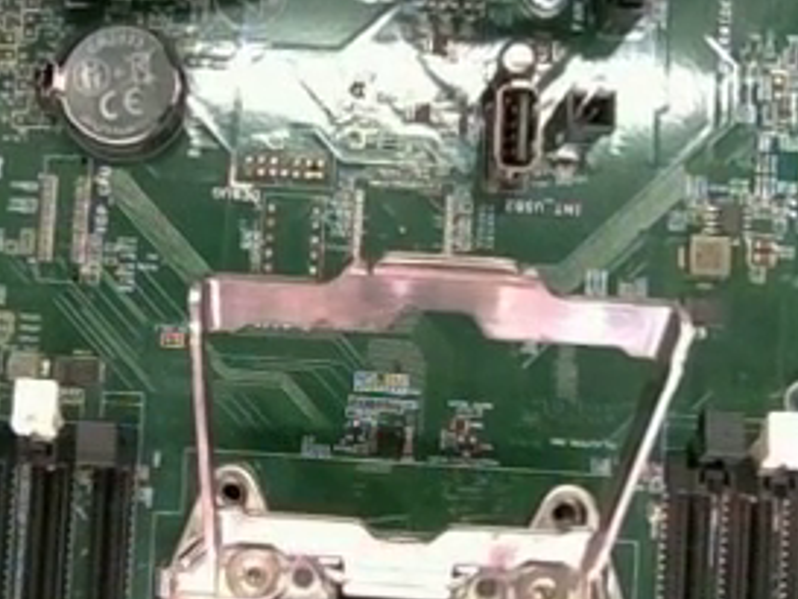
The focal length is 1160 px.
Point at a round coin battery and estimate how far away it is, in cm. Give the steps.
Position in the image: (121, 86)
Edge pixels: (82, 37), (165, 146)
Size in the image = √((165 − 82)² + (146 − 37)²) = 137 px
Actual size ≈ 2.3 cm
Distance from the camera = focal length × actual size ÷ size in the image = 1160 × 2.3 ÷ 137 = 19.5 cm
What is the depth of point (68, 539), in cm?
18.9
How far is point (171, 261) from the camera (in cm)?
19.5
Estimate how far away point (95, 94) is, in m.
0.191
